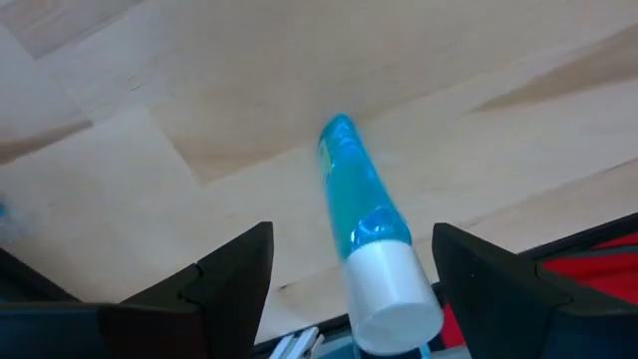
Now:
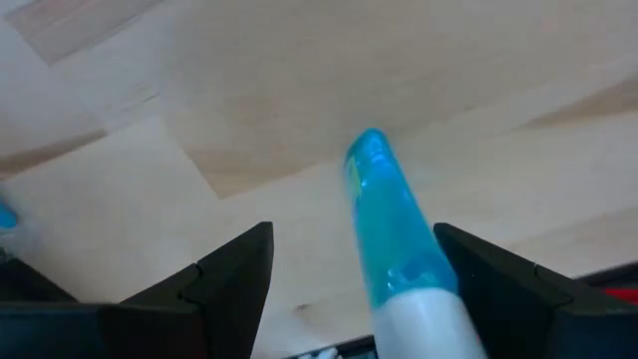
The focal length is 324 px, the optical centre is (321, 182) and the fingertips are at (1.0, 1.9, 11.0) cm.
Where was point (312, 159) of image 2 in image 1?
[288, 142]
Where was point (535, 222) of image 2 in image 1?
[492, 198]
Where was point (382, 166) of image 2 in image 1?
[349, 148]
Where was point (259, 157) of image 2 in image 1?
[239, 142]
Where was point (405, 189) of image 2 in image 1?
[370, 170]
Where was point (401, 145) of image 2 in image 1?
[366, 127]
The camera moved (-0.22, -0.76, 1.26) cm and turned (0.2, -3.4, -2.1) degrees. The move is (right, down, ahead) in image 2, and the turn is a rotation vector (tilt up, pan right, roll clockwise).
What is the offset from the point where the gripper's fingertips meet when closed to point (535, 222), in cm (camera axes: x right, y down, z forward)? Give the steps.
In image 1: (492, 198)
Lens distortion: small, but there's too little parallax to triangulate reliably
Estimated depth ~ 16.3 cm
Right of the camera ~ 10.9 cm
Down from the camera ~ 2.1 cm
From the fingertips = (right, down, depth) - fingertips = (10.9, 2.1, 16.3) - (1.0, 1.9, 11.0) = (9.9, 0.2, 5.3) cm
Between the fingers? no
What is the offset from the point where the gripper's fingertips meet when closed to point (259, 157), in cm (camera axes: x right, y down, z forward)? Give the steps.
In image 1: (239, 142)
Lens distortion: small
Corrected for the turn = (239, 142) rotated by (-0.2, 3.4, 2.1) degrees = (261, 141)
Shift in y = 141 - 157 = -16 px
Pixels from centre = 141 - 182 = -41 px
Depth = (focal length * move down - pixels from centre * move ahead) / shift = (324 * (-0.76) - (-41) * 1.26) / (-16) = (-246.24 - (-51.66)) / (-16) = -194.58 / (-16) = 12.2 cm
Right of the camera = (x - centre x) * depth / focal length = (259 - 321) * 12.2 / 324 = -2.3 cm
Down from the camera = (y - centre y) * depth / focal length = (157 - 182) * 12.2 / 324 = -0.9 cm
From the fingertips = (right, down, depth) - fingertips = (-2.3, -0.9, 12.2) - (1.0, 1.9, 11.0) = (-3.3, -2.8, 1.2) cm
Between the fingers? no
